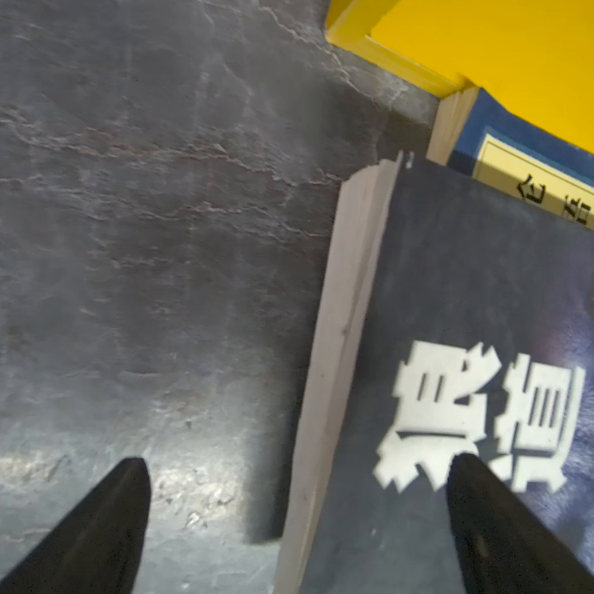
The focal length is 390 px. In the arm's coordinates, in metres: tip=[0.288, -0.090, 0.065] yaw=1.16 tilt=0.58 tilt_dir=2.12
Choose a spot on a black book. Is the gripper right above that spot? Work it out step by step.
Black book: at (512, 341)
Spot straight below the gripper: (239, 403)
Offset right in the picture ≈ 0.093 m
Offset up in the picture ≈ 0.022 m
Picture right, in the arm's axes = (cos(yaw), sin(yaw)) = (cos(1.16), sin(1.16)) = (0.399, 0.917)
Picture up, in the arm's axes = (-sin(yaw), cos(yaw)) = (-0.917, 0.399)
Move = offset right × picture right + offset up × picture up = 0.093 × (0.399, 0.917) + 0.022 × (-0.917, 0.399) = (0.017, 0.094) m
Goal = tip + move = (0.288, -0.090) + (0.017, 0.094) = (0.305, 0.004) m
Length of the move = √(0.017² + 0.094²) = 0.096 m
Lined up (within 0.02 m)? 0.096 ≥ 0.02, so no
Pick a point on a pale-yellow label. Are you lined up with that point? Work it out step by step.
Pale-yellow label: at (507, 168)
Spot straight below the gripper: (239, 403)
Offset right in the picture ≈ 0.104 m
Offset up in the picture ≈ 0.084 m
Picture right, in the arm's axes = (cos(yaw), sin(yaw)) = (cos(1.16), sin(1.16)) = (0.399, 0.917)
Picture up, in the arm's axes = (-sin(yaw), cos(yaw)) = (-0.917, 0.399)
Move = offset right × picture right + offset up × picture up = 0.104 × (0.399, 0.917) + 0.084 × (-0.917, 0.399) = (-0.036, 0.129) m
Goal = tip + move = (0.288, -0.090) + (-0.036, 0.129) = (0.252, 0.039) m
Length of the move = √((-0.036)² + 0.129²) = 0.134 m
Lined up (within 0.02 m)? 0.134 ≥ 0.02, so no
